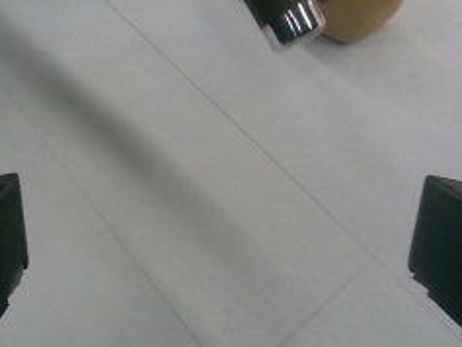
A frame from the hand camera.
- How long is the shiny metal end cap at its longest point? Reply in plain English.
- That's around 17mm.
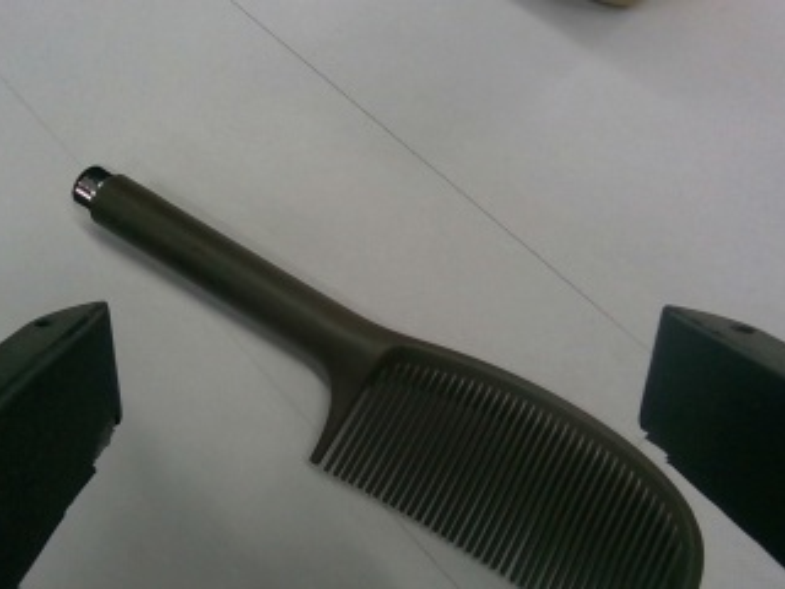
- How long is the handle at its longest point? Reply in plain English.
- That's around 111mm.
